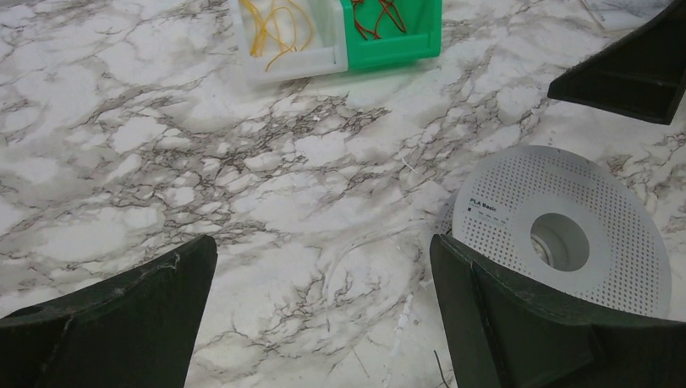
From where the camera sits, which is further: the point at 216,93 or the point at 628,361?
the point at 216,93

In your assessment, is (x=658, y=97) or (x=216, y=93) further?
(x=216, y=93)

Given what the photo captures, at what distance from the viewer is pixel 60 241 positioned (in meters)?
0.351

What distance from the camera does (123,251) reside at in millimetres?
353

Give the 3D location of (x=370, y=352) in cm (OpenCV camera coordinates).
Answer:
(2.6, 14.6, 33.5)

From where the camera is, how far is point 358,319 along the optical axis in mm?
346

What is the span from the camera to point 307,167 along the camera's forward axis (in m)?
0.408

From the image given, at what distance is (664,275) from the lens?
0.318 m

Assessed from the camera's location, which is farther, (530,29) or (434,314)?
(530,29)

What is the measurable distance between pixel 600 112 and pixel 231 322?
0.519 metres

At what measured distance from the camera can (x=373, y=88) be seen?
463 millimetres

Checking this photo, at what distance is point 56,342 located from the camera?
0.064 metres

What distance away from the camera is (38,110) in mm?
409

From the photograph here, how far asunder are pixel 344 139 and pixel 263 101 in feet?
0.360

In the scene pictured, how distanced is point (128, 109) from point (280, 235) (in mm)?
235

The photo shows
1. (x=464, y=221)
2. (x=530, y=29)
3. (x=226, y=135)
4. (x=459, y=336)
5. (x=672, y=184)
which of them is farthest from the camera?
(x=530, y=29)

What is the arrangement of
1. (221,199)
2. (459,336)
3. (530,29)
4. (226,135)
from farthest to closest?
1. (530,29)
2. (226,135)
3. (221,199)
4. (459,336)

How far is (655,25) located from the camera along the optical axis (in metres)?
0.219

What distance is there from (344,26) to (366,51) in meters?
0.039

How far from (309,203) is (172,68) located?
246mm

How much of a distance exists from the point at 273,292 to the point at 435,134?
26.0 centimetres

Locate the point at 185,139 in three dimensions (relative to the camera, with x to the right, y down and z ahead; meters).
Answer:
(-0.176, -0.061, 0.409)

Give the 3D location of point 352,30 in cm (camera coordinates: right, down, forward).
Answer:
(1.1, -18.7, 42.0)
